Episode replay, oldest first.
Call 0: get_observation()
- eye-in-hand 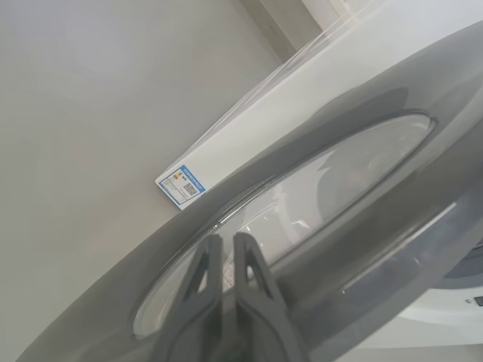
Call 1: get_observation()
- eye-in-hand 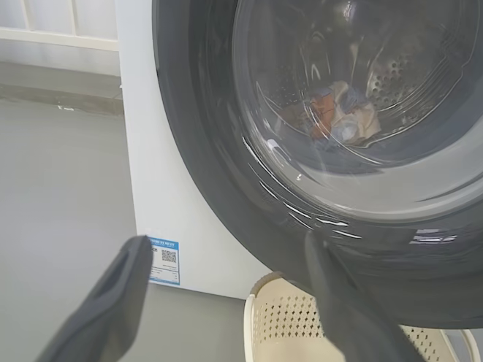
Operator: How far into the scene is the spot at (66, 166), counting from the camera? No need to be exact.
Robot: 41 inches
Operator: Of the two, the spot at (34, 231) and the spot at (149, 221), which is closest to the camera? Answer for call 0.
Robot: the spot at (34, 231)
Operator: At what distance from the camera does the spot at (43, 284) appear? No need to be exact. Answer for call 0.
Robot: 24 inches
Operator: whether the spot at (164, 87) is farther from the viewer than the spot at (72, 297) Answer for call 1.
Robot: nope
